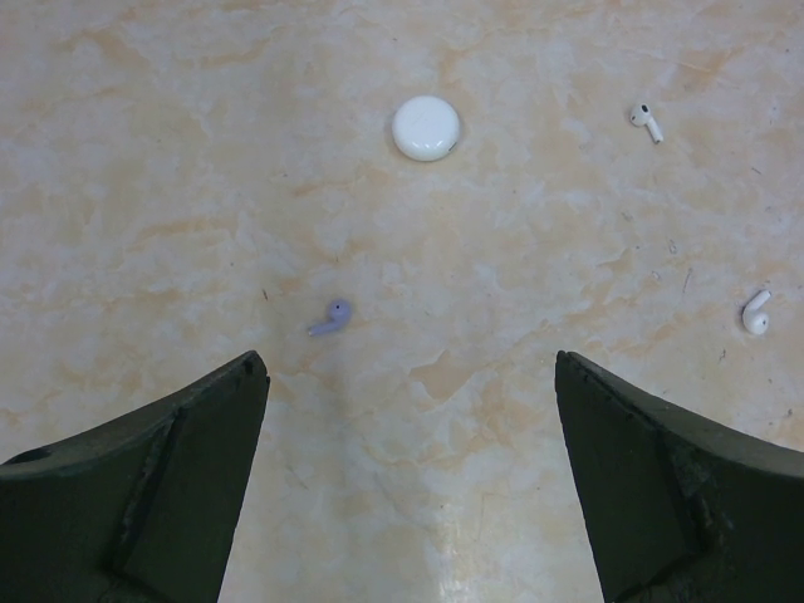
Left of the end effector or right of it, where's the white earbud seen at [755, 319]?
Right.

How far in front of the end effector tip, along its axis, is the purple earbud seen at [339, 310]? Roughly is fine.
13 centimeters.

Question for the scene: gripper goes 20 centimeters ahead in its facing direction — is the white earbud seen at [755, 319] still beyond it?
No.

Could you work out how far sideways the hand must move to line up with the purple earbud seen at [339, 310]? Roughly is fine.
Left 5 centimeters.

